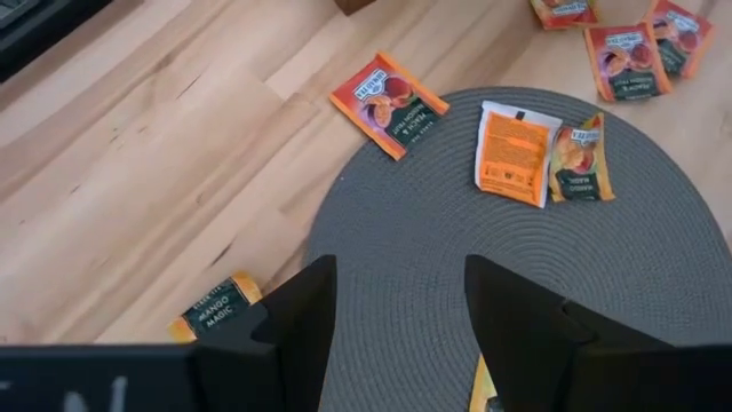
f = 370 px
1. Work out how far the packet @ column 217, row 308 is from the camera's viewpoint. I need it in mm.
Roughly 251 millimetres from the viewpoint.
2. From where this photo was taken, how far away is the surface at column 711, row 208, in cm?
About 32.8 centimetres.
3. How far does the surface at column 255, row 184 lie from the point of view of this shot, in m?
About 0.278 metres.
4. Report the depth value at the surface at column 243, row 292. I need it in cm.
Close to 25.5 centimetres.
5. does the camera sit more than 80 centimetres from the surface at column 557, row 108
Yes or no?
No.
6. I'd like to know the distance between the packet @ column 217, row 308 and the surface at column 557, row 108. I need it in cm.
Just about 32.0 centimetres.
